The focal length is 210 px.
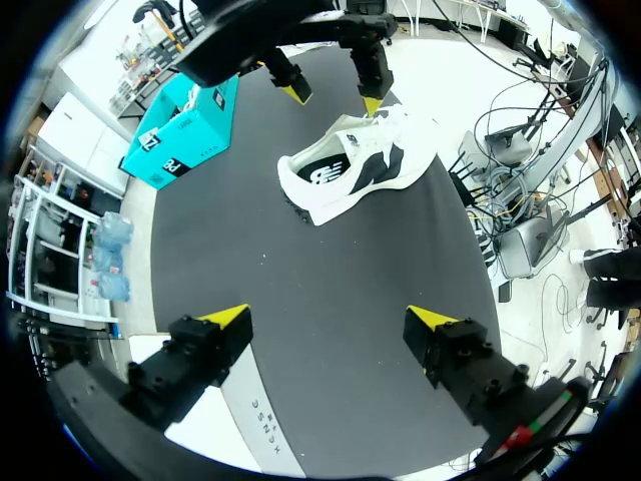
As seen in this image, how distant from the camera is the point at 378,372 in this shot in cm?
26.3

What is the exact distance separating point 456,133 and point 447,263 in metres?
1.325

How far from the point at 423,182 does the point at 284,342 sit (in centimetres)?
34.9

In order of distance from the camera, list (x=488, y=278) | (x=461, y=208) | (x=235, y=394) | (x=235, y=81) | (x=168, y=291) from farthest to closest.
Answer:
(x=235, y=81) → (x=168, y=291) → (x=461, y=208) → (x=488, y=278) → (x=235, y=394)

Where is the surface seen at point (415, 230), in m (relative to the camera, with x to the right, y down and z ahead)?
(0.140, -0.008, 0.309)

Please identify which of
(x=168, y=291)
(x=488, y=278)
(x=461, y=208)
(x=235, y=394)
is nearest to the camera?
(x=235, y=394)

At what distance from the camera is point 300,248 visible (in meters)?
0.339

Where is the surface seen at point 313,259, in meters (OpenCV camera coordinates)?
(-0.017, 0.036, 0.330)

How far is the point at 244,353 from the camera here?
0.285 meters

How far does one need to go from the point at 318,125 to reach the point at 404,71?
1.760 metres

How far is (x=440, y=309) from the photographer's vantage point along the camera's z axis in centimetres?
27.0

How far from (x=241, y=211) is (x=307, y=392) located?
1.132 feet

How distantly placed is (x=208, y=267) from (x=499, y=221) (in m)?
1.171

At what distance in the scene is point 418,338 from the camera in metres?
0.085

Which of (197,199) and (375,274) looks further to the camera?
(197,199)

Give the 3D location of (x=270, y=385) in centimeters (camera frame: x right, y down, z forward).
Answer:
(-9.2, 25.4, 28.5)

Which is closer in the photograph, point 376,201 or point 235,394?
point 235,394

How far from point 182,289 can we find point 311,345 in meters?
0.301

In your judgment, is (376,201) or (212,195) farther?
(212,195)

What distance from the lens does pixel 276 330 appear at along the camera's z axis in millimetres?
310

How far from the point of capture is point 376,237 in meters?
0.319

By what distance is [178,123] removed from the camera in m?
0.316

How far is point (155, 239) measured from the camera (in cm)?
42.8
